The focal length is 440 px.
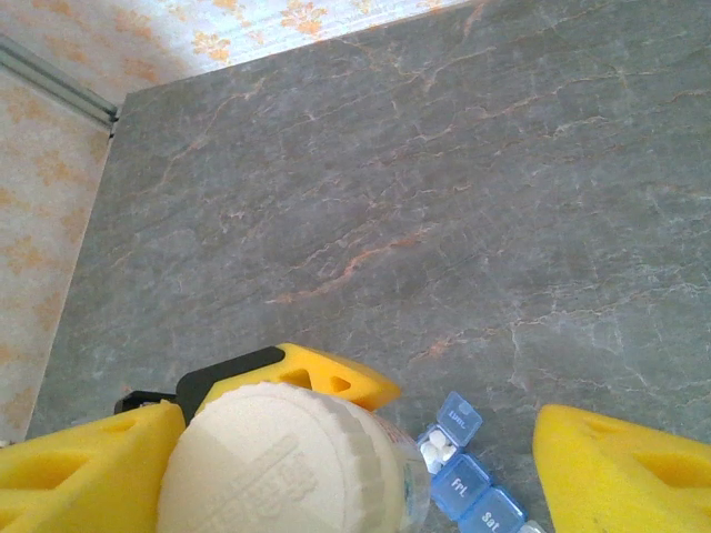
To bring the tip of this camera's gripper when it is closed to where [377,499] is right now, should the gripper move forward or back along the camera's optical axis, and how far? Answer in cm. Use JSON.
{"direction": "back", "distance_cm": 2.0}

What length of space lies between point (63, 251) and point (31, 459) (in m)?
0.74

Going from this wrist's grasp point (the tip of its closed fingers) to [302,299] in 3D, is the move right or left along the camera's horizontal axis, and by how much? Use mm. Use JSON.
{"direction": "left", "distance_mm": 57}

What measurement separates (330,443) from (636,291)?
1.006 feet

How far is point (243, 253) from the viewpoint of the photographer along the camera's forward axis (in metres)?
0.48

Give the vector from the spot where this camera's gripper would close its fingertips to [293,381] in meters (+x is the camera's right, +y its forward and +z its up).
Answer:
(-0.022, 0.046, -0.003)

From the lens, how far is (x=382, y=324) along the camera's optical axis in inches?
15.13

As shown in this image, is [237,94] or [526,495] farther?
[237,94]

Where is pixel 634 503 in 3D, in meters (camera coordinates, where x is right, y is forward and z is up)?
(0.039, 0.062, -0.035)

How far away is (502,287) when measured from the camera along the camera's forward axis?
13.66 inches

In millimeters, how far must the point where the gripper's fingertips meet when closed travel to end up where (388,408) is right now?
283

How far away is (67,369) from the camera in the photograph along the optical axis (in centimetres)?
56.6

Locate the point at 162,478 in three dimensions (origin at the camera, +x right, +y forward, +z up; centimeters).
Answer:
(-3.8, 8.2, -4.1)

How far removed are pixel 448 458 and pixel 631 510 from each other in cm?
27.4

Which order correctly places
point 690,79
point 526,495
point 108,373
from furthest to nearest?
point 108,373 > point 690,79 > point 526,495

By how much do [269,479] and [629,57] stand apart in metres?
0.42

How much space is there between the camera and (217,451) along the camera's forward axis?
0.253 feet

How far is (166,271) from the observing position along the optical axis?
1.740 feet

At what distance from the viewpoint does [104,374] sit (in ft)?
1.74

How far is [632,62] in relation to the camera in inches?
13.73

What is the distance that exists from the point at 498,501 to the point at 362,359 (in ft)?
0.49

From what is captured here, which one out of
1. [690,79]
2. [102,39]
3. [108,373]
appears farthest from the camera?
[102,39]

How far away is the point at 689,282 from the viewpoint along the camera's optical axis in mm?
292

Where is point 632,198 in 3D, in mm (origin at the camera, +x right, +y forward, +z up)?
(204, 322, 48)

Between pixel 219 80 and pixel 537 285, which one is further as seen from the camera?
pixel 219 80

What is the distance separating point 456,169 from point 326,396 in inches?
13.48

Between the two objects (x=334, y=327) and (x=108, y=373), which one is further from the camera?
(x=108, y=373)
